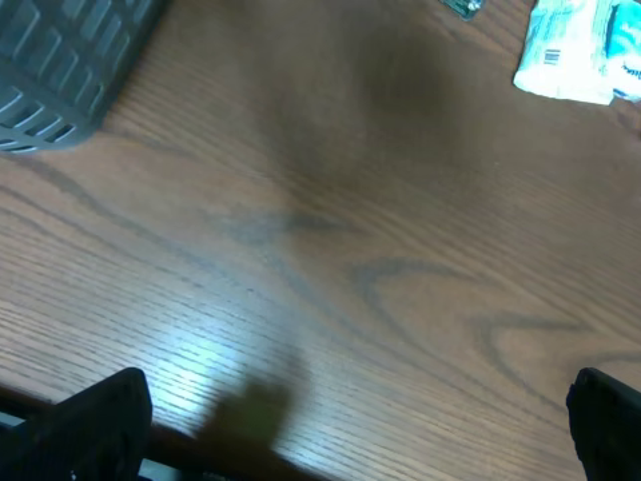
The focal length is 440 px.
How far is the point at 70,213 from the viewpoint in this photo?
32.5cm

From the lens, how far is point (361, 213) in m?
0.344

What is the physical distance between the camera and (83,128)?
0.972 ft

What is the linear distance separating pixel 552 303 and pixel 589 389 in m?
0.308

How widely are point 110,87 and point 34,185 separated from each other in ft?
0.310

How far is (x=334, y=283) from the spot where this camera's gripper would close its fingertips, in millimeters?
245

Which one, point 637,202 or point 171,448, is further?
point 637,202

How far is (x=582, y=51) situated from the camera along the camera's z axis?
335 mm

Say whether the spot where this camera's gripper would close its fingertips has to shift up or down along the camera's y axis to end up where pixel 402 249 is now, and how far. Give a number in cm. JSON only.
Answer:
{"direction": "up", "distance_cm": 2.7}

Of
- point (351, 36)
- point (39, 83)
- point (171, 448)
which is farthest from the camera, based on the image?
point (351, 36)

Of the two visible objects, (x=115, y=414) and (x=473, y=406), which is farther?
(x=473, y=406)

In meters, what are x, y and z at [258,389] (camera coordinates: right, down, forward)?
(-0.046, 0.112, 0.330)

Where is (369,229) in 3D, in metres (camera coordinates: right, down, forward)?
(0.040, -0.009, 0.344)

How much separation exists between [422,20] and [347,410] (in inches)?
12.78

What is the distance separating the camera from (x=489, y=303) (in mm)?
350

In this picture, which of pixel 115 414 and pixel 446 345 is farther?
pixel 446 345

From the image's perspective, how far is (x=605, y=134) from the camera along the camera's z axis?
1.208 ft

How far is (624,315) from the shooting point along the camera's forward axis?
1.183 ft

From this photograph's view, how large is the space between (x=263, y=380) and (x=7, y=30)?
0.254 meters

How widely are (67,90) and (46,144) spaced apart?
4.9cm

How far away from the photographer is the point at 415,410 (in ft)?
1.115

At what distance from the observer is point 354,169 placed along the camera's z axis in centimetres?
34.6

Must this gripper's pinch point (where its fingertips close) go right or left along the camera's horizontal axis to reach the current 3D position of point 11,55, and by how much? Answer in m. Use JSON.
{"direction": "left", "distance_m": 0.135}

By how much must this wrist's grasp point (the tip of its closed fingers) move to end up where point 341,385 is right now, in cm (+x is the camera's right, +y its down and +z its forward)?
(1.0, 7.9, 24.1)

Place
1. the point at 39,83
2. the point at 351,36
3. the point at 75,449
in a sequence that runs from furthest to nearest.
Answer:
the point at 351,36 > the point at 39,83 > the point at 75,449

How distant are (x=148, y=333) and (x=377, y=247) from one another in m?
0.182

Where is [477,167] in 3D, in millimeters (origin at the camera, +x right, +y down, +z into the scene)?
(133, -61, 355)
